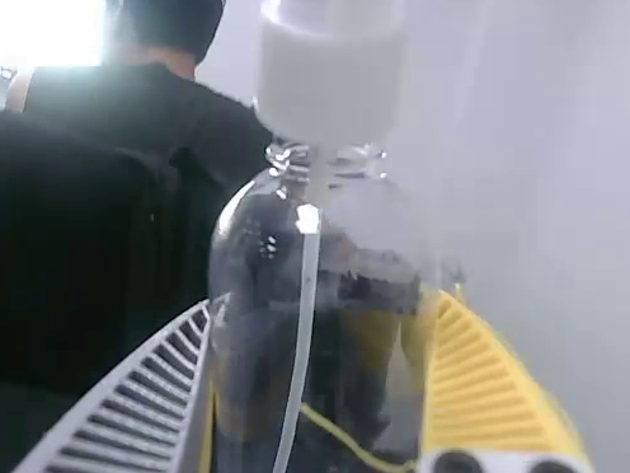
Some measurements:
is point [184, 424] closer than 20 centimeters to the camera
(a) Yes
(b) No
a
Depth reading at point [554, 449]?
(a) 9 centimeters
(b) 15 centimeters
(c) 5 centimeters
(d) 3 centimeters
a
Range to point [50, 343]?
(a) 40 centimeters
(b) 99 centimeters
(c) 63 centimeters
c
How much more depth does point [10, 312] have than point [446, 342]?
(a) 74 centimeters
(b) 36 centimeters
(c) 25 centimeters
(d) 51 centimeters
d
